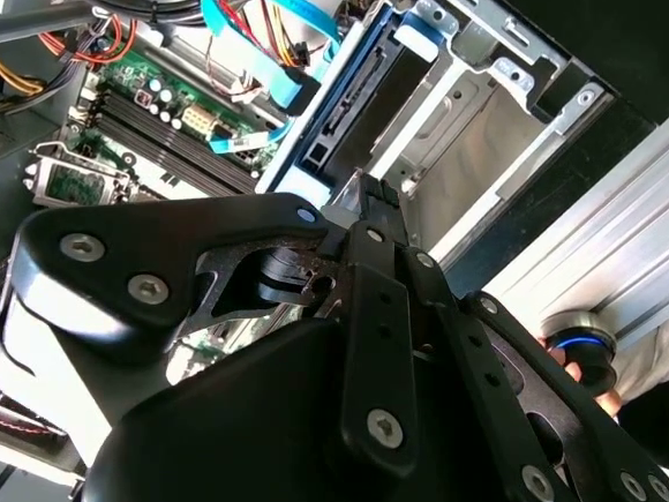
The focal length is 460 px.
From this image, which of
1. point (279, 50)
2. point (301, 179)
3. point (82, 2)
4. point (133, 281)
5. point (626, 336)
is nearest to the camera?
point (133, 281)

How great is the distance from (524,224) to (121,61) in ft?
0.952

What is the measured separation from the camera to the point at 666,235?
1.181 feet

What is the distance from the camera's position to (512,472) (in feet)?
0.226

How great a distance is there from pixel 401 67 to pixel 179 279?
0.422 ft

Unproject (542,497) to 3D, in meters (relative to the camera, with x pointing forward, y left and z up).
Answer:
(0.067, -0.031, -0.037)

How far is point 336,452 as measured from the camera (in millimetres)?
63

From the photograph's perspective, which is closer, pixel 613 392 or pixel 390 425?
pixel 390 425

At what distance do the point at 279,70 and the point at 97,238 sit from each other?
8.1cm

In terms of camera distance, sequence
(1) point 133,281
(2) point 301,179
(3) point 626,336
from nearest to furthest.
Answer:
(1) point 133,281
(2) point 301,179
(3) point 626,336

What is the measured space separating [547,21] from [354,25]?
68 mm

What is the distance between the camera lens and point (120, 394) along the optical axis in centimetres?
6.8

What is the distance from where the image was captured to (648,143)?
324 mm

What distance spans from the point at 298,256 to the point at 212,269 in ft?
0.078

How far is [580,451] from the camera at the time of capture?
90mm

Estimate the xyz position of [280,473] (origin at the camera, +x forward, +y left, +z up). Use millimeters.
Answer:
(61, 7, -29)

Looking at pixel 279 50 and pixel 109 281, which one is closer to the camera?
pixel 109 281

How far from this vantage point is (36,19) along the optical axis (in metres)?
0.239

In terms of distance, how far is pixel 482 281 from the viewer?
0.634 feet

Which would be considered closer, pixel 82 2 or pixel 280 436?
pixel 280 436

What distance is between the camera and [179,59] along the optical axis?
320mm

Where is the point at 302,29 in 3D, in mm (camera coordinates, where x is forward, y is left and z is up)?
(291, 20, 143)

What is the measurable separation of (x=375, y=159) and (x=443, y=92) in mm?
38
